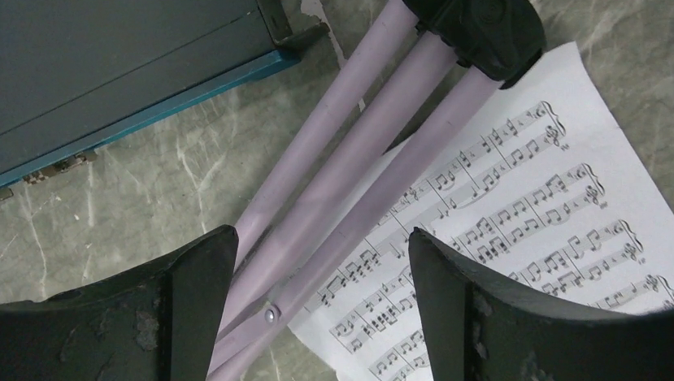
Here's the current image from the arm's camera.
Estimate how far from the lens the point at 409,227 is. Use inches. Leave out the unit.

8

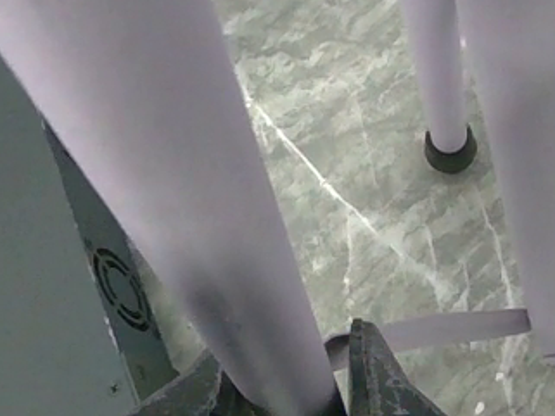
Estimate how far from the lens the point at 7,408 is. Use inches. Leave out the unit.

11

